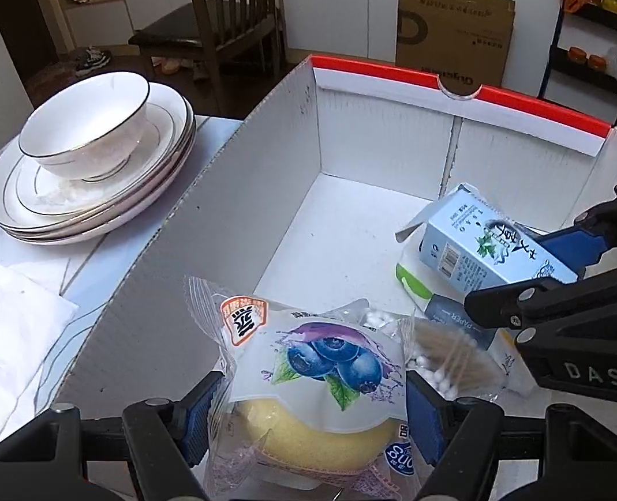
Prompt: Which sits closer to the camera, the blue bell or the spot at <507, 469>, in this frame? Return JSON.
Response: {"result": null}

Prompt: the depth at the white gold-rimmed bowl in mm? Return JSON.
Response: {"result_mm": 324}

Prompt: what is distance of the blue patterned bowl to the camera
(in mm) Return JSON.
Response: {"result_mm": null}

